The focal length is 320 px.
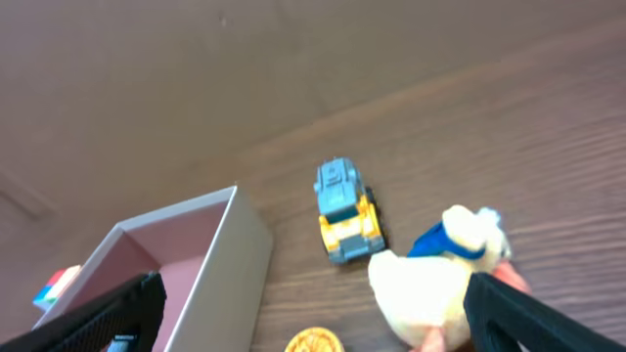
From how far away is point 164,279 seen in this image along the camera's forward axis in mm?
429

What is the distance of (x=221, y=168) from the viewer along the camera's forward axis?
65.0 cm

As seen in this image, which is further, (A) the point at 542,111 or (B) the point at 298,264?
(A) the point at 542,111

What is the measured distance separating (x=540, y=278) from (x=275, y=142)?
492 millimetres

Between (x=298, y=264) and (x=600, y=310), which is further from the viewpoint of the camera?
(x=298, y=264)

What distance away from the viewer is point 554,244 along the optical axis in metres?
0.25

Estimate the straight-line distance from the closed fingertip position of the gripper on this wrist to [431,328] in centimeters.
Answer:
14.2

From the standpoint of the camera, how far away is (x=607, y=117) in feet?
1.08

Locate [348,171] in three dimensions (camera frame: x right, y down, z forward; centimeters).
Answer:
(4.0, -0.3, 33.4)

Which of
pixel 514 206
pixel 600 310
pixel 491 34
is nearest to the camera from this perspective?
pixel 600 310

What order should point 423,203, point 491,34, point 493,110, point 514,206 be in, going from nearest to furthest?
point 514,206 → point 423,203 → point 493,110 → point 491,34

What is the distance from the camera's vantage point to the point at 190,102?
63.7cm

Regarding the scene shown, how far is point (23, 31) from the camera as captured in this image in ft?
1.91

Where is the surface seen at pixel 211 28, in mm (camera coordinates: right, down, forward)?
(-172, -255, 551)

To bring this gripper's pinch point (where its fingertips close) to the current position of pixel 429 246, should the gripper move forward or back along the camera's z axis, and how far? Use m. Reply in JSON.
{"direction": "forward", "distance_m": 0.136}

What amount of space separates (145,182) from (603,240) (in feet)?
2.71

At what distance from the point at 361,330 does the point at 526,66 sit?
1.508ft

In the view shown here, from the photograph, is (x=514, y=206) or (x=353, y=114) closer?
(x=514, y=206)

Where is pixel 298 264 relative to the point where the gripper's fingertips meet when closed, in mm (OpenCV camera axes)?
(-12, 65, 258)

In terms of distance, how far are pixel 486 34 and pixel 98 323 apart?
24.25 inches

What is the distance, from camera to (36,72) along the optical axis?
2.064 feet

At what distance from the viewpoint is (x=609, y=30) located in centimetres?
45.4

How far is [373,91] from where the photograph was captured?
1.939ft

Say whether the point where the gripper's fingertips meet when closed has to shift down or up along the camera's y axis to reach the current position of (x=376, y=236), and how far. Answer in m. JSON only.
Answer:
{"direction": "down", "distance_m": 0.023}

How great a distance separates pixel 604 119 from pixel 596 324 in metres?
0.23

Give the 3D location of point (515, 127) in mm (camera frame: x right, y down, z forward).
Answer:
(247, -57, 378)

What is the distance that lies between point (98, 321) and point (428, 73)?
23.42 inches
